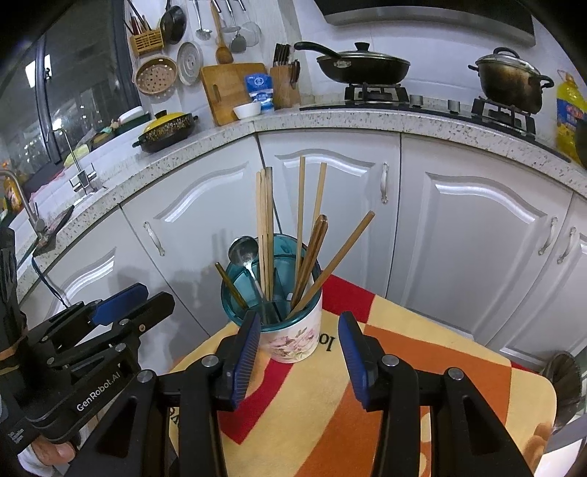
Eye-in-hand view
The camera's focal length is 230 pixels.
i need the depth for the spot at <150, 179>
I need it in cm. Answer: The depth is 42.2 cm.
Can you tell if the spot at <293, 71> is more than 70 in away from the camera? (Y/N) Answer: N.
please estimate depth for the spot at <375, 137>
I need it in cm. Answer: I'd say 43.8 cm.
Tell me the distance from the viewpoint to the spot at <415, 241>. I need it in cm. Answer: It's roughly 54.8 cm from the lens.
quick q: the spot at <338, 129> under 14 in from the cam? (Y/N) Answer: N.
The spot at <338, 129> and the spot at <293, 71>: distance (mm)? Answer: I get 559 mm.
